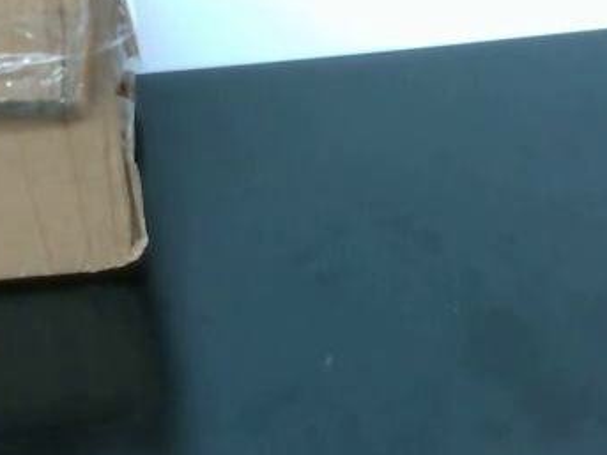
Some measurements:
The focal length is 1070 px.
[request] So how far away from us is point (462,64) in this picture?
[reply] 62.4 cm
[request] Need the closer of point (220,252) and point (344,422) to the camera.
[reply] Point (344,422)
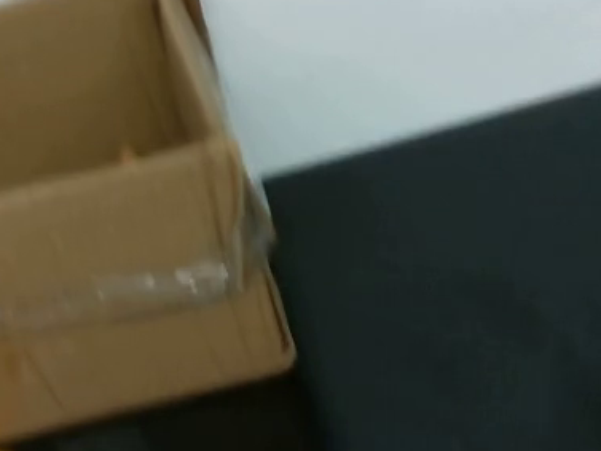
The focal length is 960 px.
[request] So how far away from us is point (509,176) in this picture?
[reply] 63.1 cm
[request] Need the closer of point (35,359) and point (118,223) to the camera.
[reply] Point (118,223)
